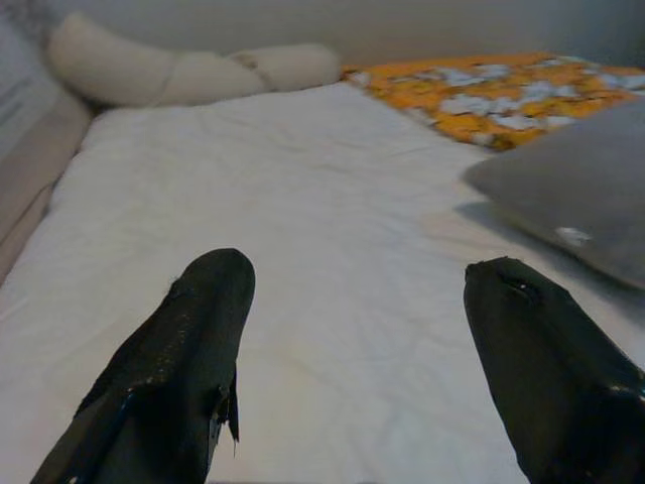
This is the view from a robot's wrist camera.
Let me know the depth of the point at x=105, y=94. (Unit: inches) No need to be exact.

37

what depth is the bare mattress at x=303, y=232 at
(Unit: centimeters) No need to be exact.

52

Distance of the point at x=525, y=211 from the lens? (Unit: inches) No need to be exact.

18

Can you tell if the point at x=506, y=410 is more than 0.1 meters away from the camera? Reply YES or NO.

NO.

